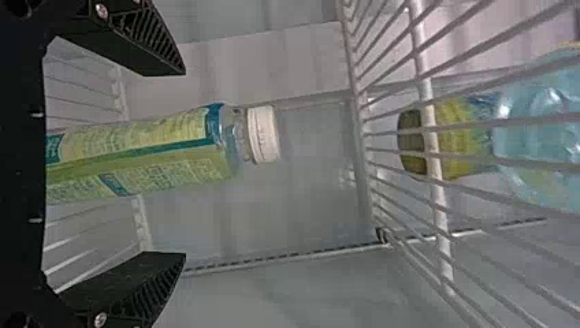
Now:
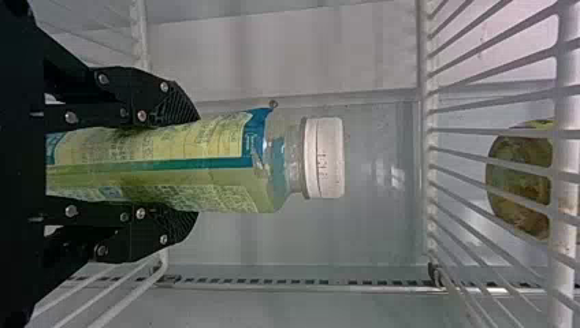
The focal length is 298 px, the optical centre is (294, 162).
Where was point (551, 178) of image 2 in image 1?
[422, 133]
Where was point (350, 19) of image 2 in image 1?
[293, 39]
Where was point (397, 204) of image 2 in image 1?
[347, 184]
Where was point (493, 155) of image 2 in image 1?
[399, 127]
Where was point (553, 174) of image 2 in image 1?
[422, 130]
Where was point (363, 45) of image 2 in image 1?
[305, 59]
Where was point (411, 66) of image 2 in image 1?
[344, 72]
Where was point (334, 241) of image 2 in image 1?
[300, 221]
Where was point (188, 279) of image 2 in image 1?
hidden
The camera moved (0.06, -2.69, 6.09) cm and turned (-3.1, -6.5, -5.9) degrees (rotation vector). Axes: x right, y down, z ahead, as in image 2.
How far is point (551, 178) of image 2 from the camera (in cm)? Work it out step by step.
Match in image 1: (422, 133)
Lens distortion: small
Corrected for the turn = (422, 133) rotated by (3.1, 6.5, 5.9) degrees = (469, 130)
Disparity in x = 469 - 551 = -82 px
Pixels from centre = 469 - 294 = 175 px
Depth = (focal length * move right - pixels from centre * move ahead) / disparity = (298 * 0.06 - 175 * 6.09) / (-82) = (17.88 - 1065.75) / (-82) = -1047.87 / (-82) = 12.8 cm
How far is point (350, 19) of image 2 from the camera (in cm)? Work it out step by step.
Match in image 1: (293, 39)
Lens distortion: small
Corrected for the turn = (293, 39) rotated by (3.1, 6.5, 5.9) degrees = (341, 21)
Disparity in x = 341 - 350 = -9 px, too small to triangulate
Depth by eye ~ 28.5 cm
